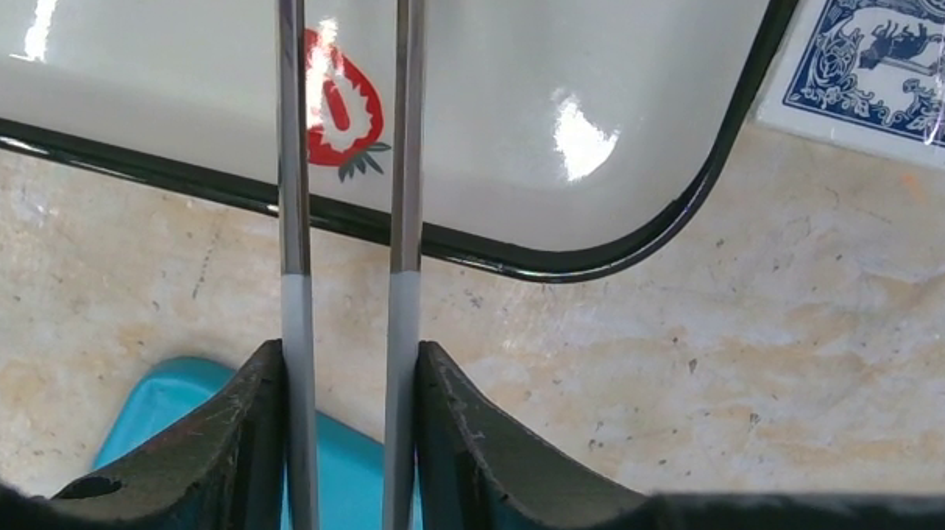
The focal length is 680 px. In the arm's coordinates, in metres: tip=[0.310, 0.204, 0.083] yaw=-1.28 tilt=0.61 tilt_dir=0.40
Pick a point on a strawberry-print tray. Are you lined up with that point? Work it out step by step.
Strawberry-print tray: pixel (39, 19)
Where the gripper would land if it went straight down: (374, 271)
Error right in the image ≈ -0.096 m
Error up in the image ≈ 0.075 m
Image right, in the arm's axes = (cos(yaw), sin(yaw)) = (cos(-1.28), sin(-1.28)) = (0.287, -0.958)
Image up, in the arm's axes = (-sin(yaw), cos(yaw)) = (0.958, 0.287)
Move = error right × image right + error up × image up = -0.096 × (0.287, -0.958) + 0.075 × (0.958, 0.287) = (0.044, 0.113) m
Goal = tip + move = (0.310, 0.204) + (0.044, 0.113) = (0.354, 0.317) m
Distance to move = √(0.044² + 0.113²) = 0.121 m
Lined up (within 0.02 m)? 0.121 ≥ 0.02, so no
